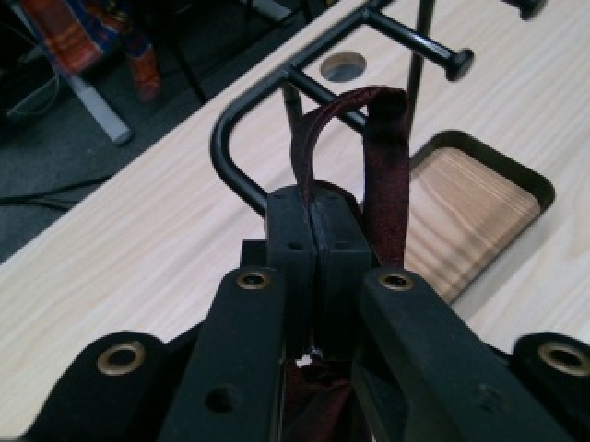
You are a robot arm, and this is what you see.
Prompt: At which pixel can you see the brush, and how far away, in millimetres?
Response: brush not found

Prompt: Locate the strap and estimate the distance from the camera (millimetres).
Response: x=388, y=168, 130 mm

